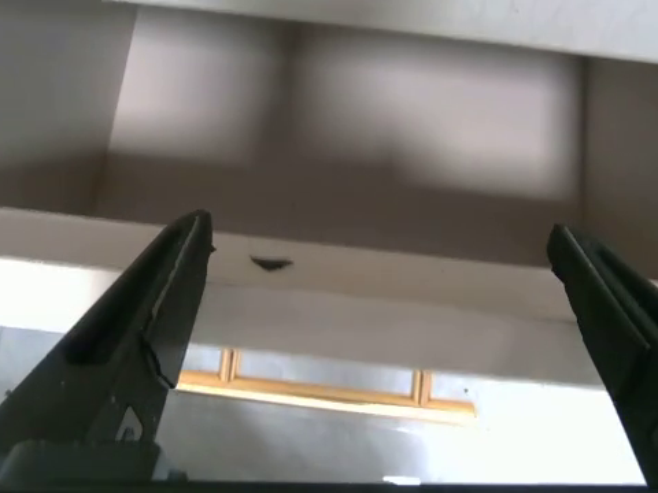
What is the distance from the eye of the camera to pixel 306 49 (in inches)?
12.22

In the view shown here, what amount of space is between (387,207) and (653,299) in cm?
21.2

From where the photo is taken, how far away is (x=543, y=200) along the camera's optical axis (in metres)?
0.295

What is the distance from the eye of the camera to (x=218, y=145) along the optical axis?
0.306 metres

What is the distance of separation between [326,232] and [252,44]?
0.141 meters

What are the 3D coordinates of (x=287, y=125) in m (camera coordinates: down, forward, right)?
(-0.083, 0.306, -0.029)

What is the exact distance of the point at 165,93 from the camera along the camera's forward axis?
31.0cm

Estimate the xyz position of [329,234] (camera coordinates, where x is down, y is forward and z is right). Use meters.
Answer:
(-0.008, 0.296, 0.000)

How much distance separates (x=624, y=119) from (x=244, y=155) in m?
0.240

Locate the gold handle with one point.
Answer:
[326, 392]

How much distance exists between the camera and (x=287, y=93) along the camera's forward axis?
308 mm

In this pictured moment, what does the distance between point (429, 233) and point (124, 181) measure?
8.17 inches

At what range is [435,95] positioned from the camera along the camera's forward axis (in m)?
0.305

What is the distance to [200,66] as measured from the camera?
0.311 meters

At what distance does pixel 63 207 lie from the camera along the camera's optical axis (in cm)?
27.2
